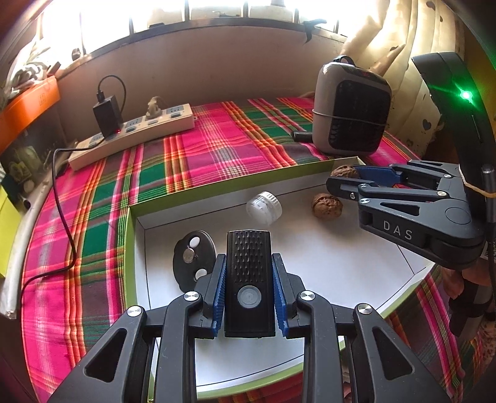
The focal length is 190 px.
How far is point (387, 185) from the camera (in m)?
0.139
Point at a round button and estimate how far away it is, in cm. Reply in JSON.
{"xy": [249, 296], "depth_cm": 9.4}
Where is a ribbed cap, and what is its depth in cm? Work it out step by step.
Position in the image: (263, 206)
Edge pixels: (255, 196), (273, 222)
Apparent size = sqrt((273 - 255)^2 + (222 - 196)^2) = 32 px
Physical size ≈ 2.6 cm
Depth = focal length * physical size / apparent size = 190 * 2.6 / 32 = 15.4 cm
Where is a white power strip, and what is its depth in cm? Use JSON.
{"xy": [133, 133], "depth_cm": 25.3}
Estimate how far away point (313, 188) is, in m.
0.196
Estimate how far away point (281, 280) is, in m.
0.088
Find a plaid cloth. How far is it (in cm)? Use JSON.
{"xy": [216, 139], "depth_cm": 26.4}
